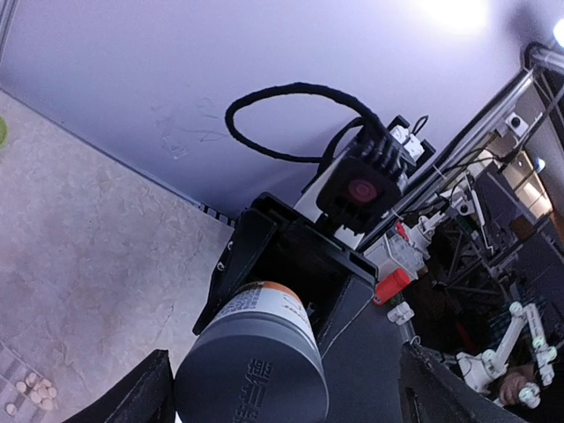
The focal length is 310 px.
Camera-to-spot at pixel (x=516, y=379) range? Roughly 65.7 cm
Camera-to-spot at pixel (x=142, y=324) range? Roughly 37.1 cm
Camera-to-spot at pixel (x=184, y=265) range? Roughly 49.2 cm
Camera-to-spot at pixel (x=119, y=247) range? Roughly 43.0 cm
